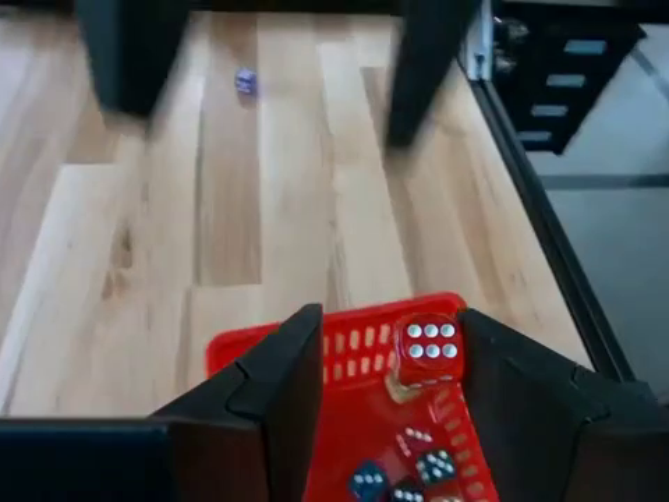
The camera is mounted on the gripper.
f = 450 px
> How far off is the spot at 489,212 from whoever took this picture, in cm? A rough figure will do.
31 cm.
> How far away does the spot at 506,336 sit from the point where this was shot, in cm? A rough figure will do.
9 cm.
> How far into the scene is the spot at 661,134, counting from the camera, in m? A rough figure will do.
1.83 m.
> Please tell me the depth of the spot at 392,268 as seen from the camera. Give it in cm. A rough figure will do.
28 cm.
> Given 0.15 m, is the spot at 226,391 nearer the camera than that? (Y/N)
Y.
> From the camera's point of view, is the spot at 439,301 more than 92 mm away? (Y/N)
Y.
